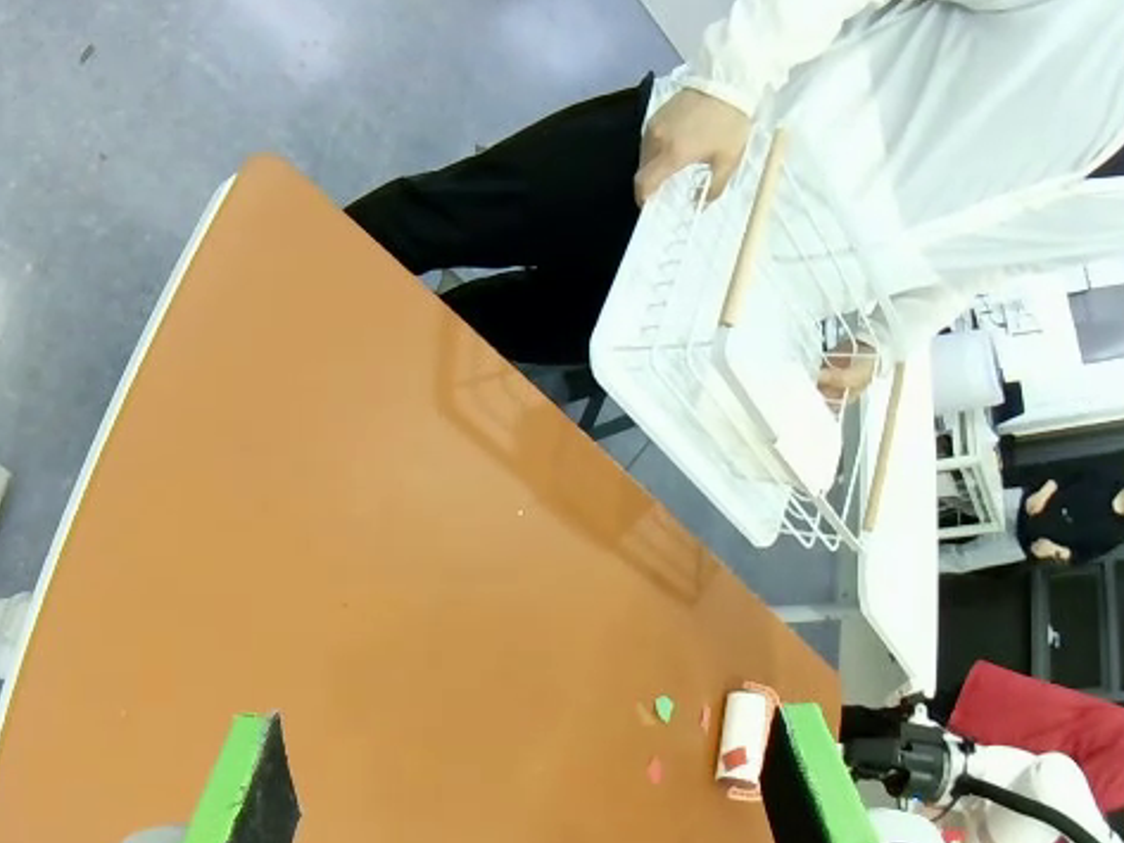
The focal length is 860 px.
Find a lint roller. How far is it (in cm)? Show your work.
Location: (752, 704)
Endpoints: (732, 799), (755, 684)
Span in pixels = √((755 - 732)² + (799 - 684)²) = 117 px
True span ≈ 13.6 cm
Distance = focal length · true span / span in pixels = 860 · 13.6 / 117 = 100.0 cm
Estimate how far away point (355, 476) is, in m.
0.560
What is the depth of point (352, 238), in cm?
58.2
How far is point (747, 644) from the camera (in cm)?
101.7
